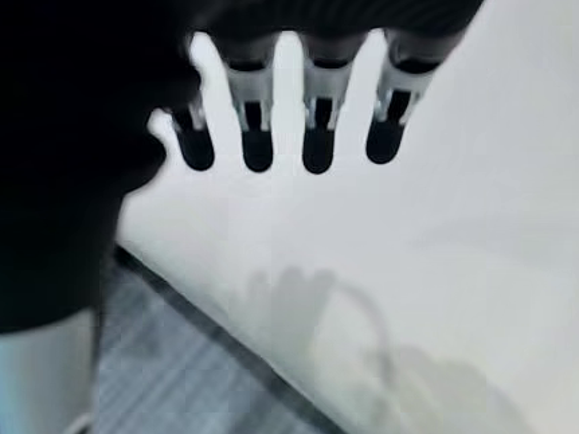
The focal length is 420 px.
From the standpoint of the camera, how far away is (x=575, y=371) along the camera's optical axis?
276 millimetres

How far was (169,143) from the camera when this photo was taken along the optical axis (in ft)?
1.407

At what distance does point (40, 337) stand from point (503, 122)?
15.66 inches

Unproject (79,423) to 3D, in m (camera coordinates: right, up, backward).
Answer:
(-0.036, -0.036, -0.073)

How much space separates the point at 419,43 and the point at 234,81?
2.62 inches

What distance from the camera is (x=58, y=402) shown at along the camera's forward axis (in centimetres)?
6.7

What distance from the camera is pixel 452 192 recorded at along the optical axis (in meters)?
0.352

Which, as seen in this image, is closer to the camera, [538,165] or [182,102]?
[182,102]

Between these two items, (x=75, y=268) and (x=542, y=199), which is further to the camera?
(x=542, y=199)

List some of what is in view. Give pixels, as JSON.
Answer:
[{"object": "sofa seat", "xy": [528, 219]}]

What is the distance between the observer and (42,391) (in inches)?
2.54

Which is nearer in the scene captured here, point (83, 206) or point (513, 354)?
point (83, 206)

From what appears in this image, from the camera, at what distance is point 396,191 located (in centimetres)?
36.2

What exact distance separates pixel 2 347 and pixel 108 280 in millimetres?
17

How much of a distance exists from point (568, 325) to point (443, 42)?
28.2 cm

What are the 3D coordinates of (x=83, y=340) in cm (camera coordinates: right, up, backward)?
(-3.3, -2.0, -6.8)

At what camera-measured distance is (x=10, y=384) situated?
6.2 cm

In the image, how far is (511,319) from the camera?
0.983ft
